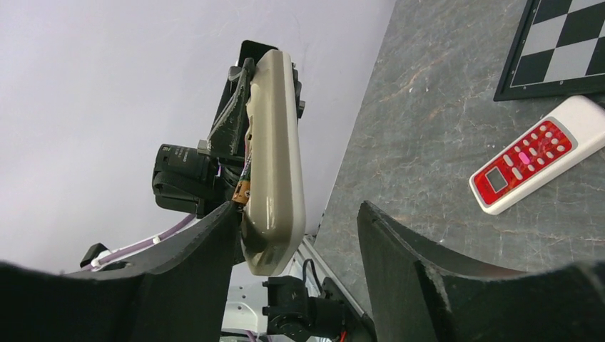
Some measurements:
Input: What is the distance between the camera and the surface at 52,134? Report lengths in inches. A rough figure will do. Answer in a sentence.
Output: The surface at 52,134 appears at a camera distance of 25 inches.
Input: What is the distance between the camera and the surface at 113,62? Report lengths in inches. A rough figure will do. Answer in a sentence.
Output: The surface at 113,62 appears at a camera distance of 26 inches.
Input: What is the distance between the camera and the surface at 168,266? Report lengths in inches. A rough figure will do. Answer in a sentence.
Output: The surface at 168,266 appears at a camera distance of 3 inches.
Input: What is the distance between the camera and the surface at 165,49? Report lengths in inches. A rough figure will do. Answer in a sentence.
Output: The surface at 165,49 appears at a camera distance of 26 inches.
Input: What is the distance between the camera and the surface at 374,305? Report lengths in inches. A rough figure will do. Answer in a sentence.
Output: The surface at 374,305 appears at a camera distance of 4 inches.
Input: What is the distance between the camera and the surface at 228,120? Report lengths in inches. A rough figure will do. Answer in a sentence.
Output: The surface at 228,120 appears at a camera distance of 8 inches.
